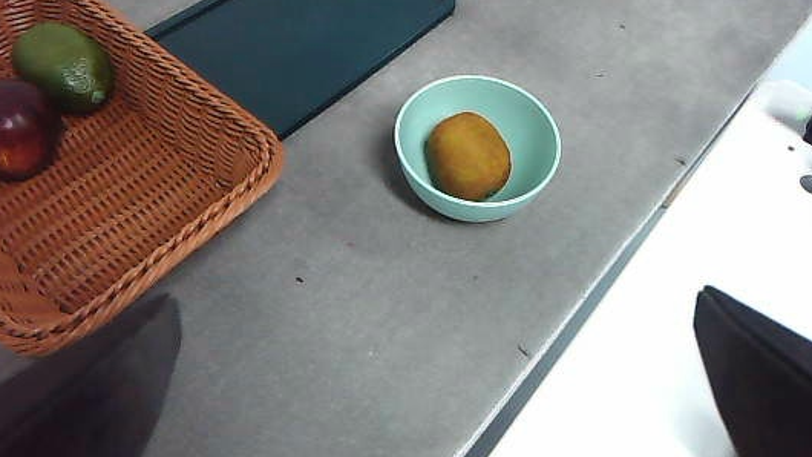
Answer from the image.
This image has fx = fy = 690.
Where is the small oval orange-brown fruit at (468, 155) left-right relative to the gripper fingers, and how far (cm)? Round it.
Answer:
2 right
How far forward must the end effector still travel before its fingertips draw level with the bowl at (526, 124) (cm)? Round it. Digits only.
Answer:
40
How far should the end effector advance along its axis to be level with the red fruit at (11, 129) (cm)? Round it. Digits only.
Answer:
32
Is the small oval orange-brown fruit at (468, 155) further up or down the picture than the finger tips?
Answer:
up
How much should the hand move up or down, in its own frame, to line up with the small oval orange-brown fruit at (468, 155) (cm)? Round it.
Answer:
11 down
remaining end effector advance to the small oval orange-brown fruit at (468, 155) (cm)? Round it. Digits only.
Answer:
36
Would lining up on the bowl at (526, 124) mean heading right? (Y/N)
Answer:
Y
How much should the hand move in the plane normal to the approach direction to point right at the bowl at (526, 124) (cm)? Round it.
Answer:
6 right, then 10 down
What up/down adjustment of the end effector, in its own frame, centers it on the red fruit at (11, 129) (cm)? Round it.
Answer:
8 down
